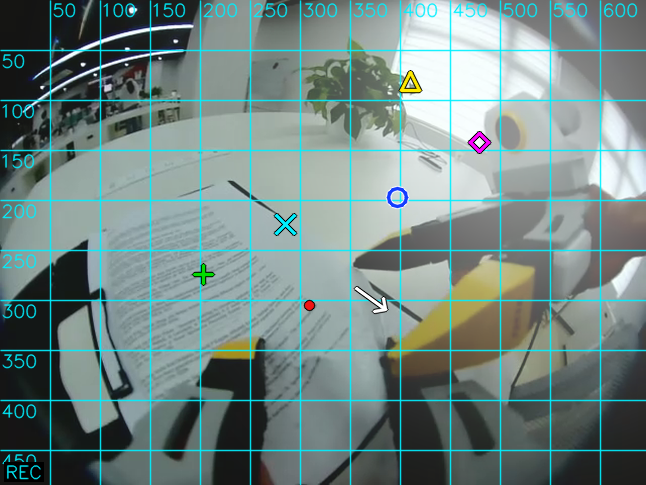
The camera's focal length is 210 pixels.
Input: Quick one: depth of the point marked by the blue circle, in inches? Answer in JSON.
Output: {"answer_in": 14.4}
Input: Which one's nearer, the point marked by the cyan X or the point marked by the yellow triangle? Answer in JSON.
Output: {"answer": "point marked by the cyan X"}
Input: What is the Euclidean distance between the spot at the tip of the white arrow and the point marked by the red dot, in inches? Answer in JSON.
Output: {"answer_in": 2.3}
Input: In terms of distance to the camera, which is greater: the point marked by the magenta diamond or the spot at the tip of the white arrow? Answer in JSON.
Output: {"answer": "point marked by the magenta diamond"}
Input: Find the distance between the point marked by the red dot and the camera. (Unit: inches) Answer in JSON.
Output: {"answer_in": 5.9}
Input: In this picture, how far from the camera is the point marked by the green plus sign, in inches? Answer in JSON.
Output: {"answer_in": 5.8}
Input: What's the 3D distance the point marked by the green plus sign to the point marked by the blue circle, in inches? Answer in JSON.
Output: {"answer_in": 13.1}
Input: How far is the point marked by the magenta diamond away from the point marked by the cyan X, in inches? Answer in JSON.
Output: {"answer_in": 89.4}
